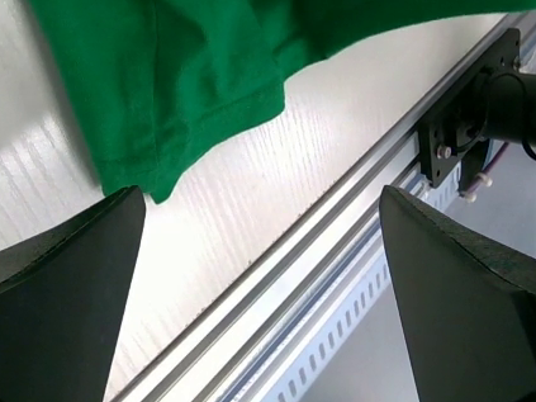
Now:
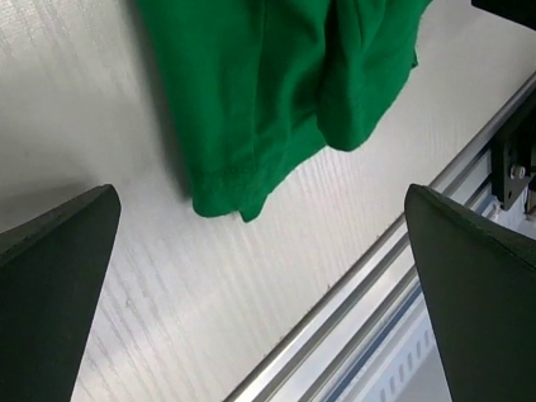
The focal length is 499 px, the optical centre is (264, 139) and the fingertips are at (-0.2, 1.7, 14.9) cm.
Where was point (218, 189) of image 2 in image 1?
[121, 175]
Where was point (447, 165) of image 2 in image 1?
[372, 146]
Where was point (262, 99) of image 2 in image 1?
[160, 95]
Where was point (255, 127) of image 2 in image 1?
[155, 120]
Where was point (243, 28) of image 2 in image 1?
[138, 29]
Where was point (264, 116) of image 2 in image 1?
[162, 110]
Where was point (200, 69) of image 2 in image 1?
[96, 69]
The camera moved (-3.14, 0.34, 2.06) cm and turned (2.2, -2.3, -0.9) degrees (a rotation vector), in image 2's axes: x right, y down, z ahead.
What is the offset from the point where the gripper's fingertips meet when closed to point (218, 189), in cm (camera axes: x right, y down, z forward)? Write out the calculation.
In image 1: (121, 175)
Lens distortion: small
With the camera's turn undone = (121, 175) rotated by (-2.2, 2.3, 0.9) degrees = (141, 192)
Shift in x = 141 - 218 = -77 px
Pixels from centre = 141 - 264 = -123 px
Depth = (focal length * move right - pixels from centre * move ahead) / shift = (499 * (-3.14) - (-123) * 2.06) / (-77) = (-1566.86 - (-253.38)) / (-77) = -1313.48 / (-77) = 17.1 cm
Right of the camera = (x - centre x) * depth / focal length = (218 - 264) * 17.1 / 499 = -1.6 cm
Down from the camera = (y - centre y) * depth / focal length = (189 - 139) * 17.1 / 499 = 1.7 cm
From the fingertips = (right, down, depth) - fingertips = (-1.6, 1.7, 17.1) - (-0.2, 1.7, 14.9) = (-1.4, 0.0, 2.2) cm
Between the fingers? maybe
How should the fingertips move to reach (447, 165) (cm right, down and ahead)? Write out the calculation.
In image 1: (372, 146)
Lens distortion: small
With the camera's turn undone = (372, 146) rotated by (-2.2, 2.3, 0.9) degrees = (393, 167)
Shift in x = 393 - 447 = -54 px
Pixels from centre = 393 - 264 = 129 px
Depth = (focal length * move right - pixels from centre * move ahead) / shift = (499 * (-3.14) - 129 * 2.06) / (-54) = (-1566.86 - 265.74) / (-54) = -1832.6 / (-54) = 33.9 cm
Right of the camera = (x - centre x) * depth / focal length = (447 - 264) * 33.9 / 499 = 12.4 cm
Down from the camera = (y - centre y) * depth / focal length = (165 - 139) * 33.9 / 499 = 1.8 cm
From the fingertips = (right, down, depth) - fingertips = (12.4, 1.8, 33.9) - (-0.2, 1.7, 14.9) = (12.6, 0.1, 19.0) cm
Between the fingers? no
